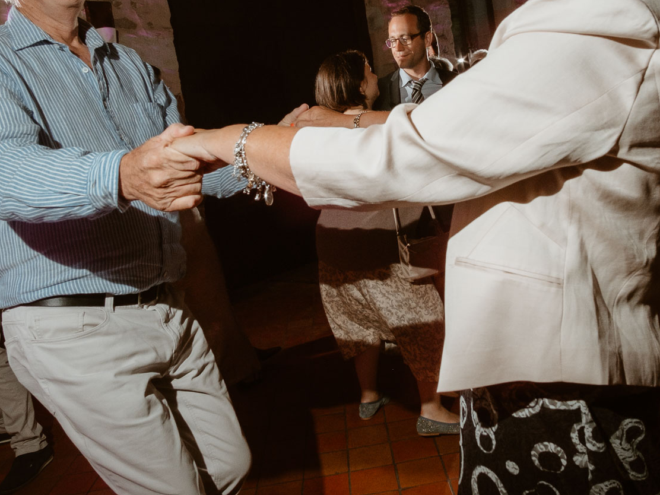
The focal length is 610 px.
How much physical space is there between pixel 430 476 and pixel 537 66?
7.24 ft

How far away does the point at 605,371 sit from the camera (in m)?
0.95

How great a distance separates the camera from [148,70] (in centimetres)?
196

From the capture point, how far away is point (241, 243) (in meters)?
6.01

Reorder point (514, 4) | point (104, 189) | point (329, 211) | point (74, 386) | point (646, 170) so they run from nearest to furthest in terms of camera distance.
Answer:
point (646, 170)
point (104, 189)
point (74, 386)
point (329, 211)
point (514, 4)

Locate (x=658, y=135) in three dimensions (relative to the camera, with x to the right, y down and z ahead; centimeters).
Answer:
(50, -17, 88)

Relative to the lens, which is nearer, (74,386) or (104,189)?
(104,189)

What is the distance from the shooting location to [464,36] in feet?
29.7

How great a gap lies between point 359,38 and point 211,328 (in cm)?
481

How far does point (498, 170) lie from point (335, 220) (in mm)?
2008

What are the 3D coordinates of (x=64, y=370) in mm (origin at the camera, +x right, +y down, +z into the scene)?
(-624, 285, 1508)

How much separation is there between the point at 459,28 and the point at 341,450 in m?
7.59

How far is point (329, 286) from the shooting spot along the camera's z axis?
297 centimetres

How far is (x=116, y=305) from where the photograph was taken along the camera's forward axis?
1564 mm

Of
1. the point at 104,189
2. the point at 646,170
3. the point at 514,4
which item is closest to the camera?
the point at 646,170

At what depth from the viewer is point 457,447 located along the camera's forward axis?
9.26 ft

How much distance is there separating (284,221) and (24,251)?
4.95 metres

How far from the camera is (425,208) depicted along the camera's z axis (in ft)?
9.24

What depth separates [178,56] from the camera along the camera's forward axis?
17.8ft

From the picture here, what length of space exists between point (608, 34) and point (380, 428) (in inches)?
103

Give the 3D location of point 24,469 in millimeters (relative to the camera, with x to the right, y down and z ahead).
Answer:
(-1513, 1095, 3230)

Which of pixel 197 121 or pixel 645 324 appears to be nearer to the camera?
pixel 645 324

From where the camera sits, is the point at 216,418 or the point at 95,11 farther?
the point at 95,11
